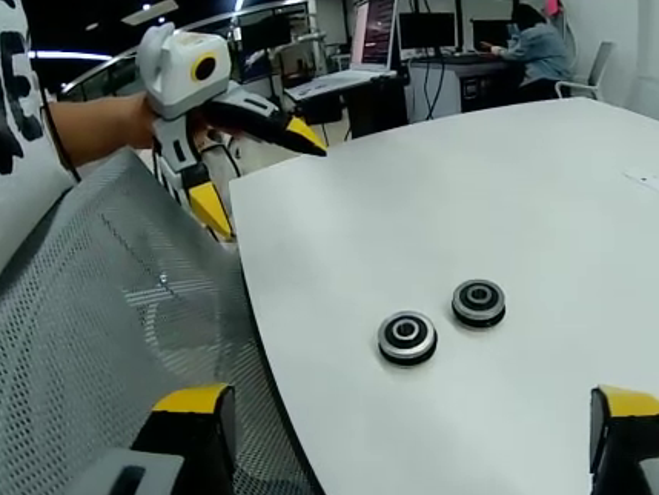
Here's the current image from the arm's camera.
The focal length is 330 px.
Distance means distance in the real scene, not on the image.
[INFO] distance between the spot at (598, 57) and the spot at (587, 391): 2401 mm
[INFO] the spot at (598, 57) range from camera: 1330 mm
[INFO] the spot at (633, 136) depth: 475 mm
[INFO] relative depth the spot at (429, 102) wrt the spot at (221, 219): 1755 mm
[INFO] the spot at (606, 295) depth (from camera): 206 mm
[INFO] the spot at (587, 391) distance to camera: 153 mm
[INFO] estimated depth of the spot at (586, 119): 593 mm
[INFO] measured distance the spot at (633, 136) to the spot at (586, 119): 147 mm
